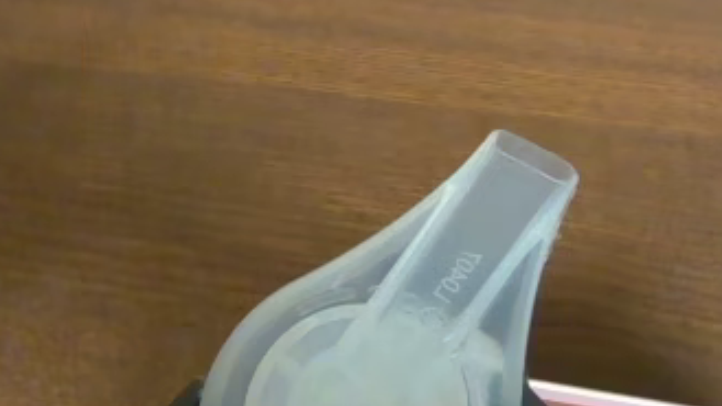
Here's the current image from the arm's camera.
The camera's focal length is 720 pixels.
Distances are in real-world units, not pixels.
[request] Length of the straight line joining the spot at (145, 363) and the spot at (205, 93)? Say it as you would aloud.
[reply] twelve centimetres
[request] Which is more close to camera, the spot at (580, 34) or the spot at (709, 347)?
[reply] the spot at (709, 347)
[request] Is the distance from the camera to the spot at (637, 38) greater than the distance to the spot at (192, 306)?
[reply] yes
